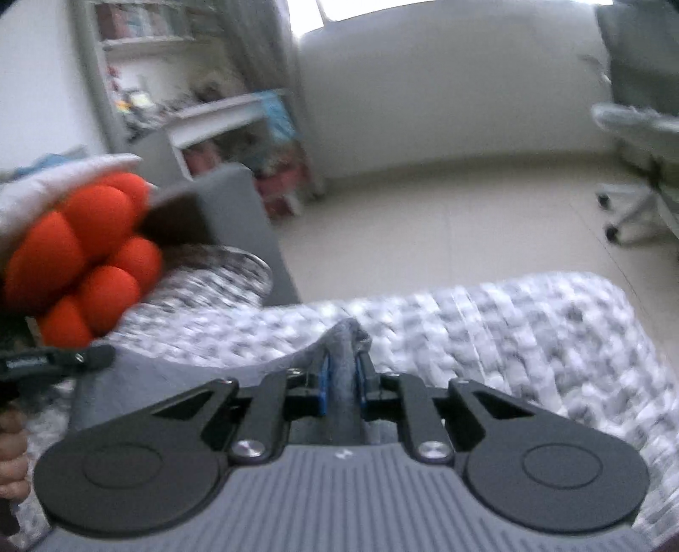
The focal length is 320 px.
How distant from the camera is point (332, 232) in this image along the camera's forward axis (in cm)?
152.6

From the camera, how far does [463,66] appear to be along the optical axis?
1387mm

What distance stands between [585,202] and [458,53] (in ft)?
3.486

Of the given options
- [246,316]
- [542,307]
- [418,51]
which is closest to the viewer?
[542,307]

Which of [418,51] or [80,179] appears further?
[418,51]

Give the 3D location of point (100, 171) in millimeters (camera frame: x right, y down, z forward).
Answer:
(-488, -225, 474)

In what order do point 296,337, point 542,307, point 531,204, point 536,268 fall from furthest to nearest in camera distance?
1. point 531,204
2. point 536,268
3. point 296,337
4. point 542,307

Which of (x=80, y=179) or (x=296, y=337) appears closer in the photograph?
(x=296, y=337)

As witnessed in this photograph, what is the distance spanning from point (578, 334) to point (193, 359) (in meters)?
0.357

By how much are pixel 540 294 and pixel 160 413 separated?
28.5 centimetres

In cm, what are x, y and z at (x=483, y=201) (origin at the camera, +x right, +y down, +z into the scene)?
(67.7, -38.3, 135.0)

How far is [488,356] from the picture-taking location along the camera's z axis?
20.6 cm

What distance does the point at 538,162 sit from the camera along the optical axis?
1.553m

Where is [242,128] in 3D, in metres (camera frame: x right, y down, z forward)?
(-0.588, -0.919, 1.666)

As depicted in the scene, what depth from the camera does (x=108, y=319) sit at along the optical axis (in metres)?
0.403

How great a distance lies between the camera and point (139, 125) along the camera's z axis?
1028mm

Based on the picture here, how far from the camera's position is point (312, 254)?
1.403 m

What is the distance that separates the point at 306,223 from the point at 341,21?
127.0 centimetres

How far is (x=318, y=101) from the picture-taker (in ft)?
5.675

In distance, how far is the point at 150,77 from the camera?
3.883 ft

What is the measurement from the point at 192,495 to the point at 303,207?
1.982 meters

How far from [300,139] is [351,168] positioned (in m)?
0.386

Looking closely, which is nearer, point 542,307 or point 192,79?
point 542,307
